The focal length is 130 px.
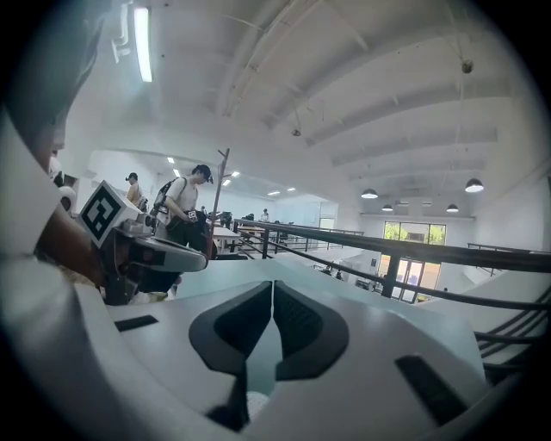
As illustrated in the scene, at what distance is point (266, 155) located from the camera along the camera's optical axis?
351.0 cm

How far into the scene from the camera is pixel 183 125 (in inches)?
90.16

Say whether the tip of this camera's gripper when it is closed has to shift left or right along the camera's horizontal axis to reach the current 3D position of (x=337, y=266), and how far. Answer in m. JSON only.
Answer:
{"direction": "right", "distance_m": 0.465}

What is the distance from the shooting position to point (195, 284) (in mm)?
473

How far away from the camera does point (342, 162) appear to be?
443.9 cm

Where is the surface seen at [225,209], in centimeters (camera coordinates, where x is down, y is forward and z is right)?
(-35.5, 541.3, -219.9)

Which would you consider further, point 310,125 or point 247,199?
point 247,199

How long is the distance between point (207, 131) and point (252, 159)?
54.26 inches

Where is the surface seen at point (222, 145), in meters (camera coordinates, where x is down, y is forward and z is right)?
(-1.792, 2.864, -1.326)

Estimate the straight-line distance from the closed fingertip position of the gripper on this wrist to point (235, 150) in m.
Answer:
3.601

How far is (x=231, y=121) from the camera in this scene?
284.2 cm

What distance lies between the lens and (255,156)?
11.006 feet

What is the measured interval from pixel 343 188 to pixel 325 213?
139.8 cm

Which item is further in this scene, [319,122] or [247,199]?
[247,199]

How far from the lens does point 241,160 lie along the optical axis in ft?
10.452

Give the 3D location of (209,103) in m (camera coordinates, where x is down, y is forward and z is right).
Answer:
(-2.777, 2.344, -1.608)

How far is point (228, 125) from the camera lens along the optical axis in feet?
9.295

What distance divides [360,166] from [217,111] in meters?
5.085

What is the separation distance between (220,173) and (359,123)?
3.655 meters

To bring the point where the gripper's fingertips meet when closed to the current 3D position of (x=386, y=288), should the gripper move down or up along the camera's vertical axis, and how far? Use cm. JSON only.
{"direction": "down", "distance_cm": 34.6}

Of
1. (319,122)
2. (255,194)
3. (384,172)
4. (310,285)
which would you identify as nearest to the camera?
(310,285)

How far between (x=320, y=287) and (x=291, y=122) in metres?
3.810

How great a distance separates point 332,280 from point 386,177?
5662mm

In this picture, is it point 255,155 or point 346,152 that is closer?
point 255,155

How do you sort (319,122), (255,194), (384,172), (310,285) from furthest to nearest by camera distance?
(255,194), (384,172), (319,122), (310,285)

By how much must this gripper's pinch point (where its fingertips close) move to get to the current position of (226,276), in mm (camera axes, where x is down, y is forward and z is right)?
(252, 516, -249)

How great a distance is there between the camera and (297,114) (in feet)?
8.562
